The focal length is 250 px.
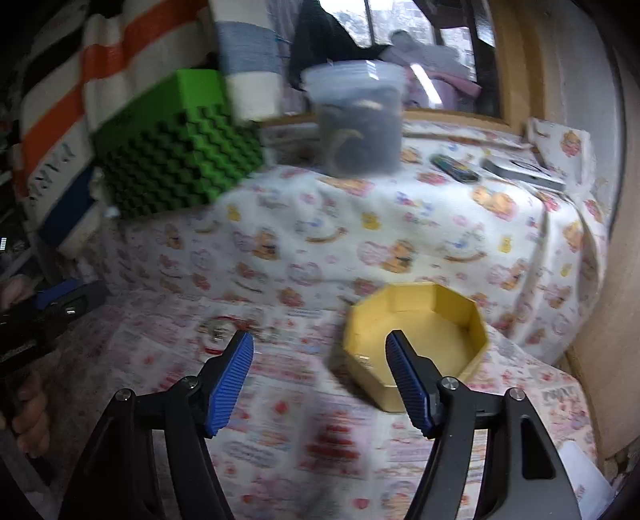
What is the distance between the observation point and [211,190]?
203mm

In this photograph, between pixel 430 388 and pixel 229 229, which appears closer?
pixel 430 388

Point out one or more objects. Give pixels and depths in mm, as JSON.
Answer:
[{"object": "lidded plastic tub", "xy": [358, 120], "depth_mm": 173}, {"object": "yellow octagonal box", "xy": [416, 316], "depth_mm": 247}]

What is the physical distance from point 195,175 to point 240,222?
0.067 meters

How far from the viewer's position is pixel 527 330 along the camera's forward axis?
197 mm

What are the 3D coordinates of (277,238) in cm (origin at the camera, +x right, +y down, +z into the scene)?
(-4.2, -3.1, 23.8)

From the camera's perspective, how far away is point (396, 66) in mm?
144

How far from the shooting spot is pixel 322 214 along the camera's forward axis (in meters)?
0.214

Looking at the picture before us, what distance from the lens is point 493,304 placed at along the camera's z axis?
0.726 ft

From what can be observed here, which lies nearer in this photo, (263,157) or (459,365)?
(459,365)

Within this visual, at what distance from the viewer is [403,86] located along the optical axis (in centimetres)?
15.9

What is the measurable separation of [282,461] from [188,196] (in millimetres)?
244

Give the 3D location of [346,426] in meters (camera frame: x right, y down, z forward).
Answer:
(0.021, 0.124, 0.165)

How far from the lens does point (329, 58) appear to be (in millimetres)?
363

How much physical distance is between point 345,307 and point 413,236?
0.369ft

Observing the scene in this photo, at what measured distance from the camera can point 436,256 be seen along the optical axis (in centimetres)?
21.0

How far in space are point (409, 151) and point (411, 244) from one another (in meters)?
0.124

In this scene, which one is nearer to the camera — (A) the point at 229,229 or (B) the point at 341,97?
(B) the point at 341,97
